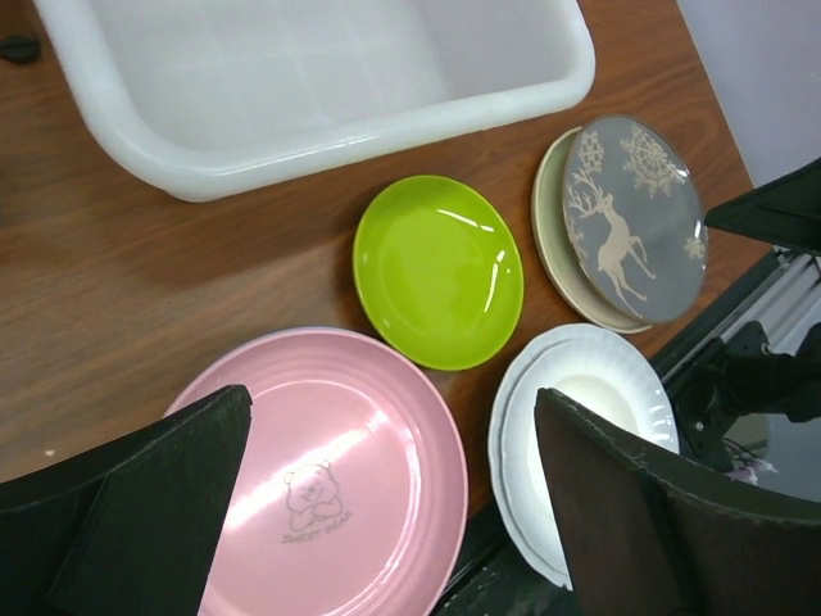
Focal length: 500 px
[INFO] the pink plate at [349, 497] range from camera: 32 cm
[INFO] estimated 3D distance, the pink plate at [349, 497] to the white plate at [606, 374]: 24 cm
